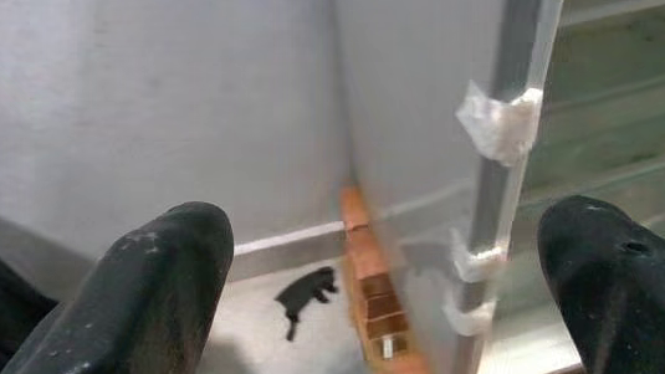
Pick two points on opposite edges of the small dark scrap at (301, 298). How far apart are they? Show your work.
True size: about 12.5 cm
Endpoints: (286, 316), (331, 268)
Size in pixels = sqrt((331 - 286)^2 + (316 - 268)^2) = 66 px
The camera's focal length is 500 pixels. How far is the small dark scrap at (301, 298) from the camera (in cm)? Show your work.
Distance from the camera = focal length * true size / size in pixels = 500 * 12.5 / 66 = 94.7 cm
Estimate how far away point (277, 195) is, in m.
0.88
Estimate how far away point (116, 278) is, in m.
0.07
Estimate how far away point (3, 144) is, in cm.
69.2
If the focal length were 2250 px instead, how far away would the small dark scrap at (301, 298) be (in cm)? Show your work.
Distance from the camera = focal length * true size / size in pixels = 2250 * 12.5 / 66 = 426.1 cm
